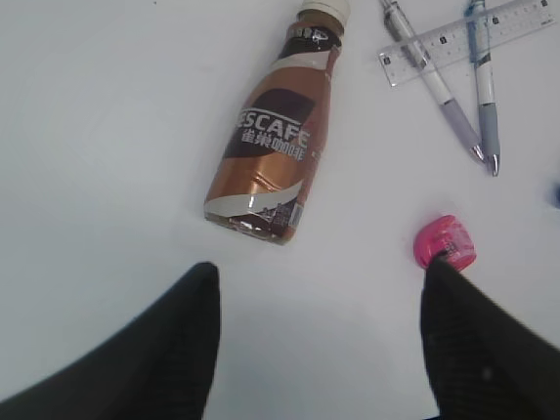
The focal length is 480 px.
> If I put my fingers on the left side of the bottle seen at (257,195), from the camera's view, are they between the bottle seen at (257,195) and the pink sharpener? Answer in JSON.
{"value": "no"}
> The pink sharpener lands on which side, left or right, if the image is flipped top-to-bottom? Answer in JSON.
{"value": "right"}
